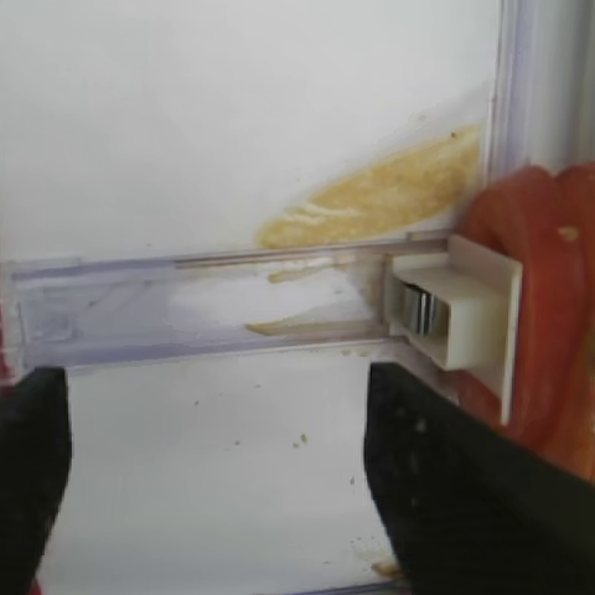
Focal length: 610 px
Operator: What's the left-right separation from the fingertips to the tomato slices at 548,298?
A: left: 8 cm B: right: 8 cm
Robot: B
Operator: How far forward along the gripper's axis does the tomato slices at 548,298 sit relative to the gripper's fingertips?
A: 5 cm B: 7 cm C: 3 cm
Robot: C
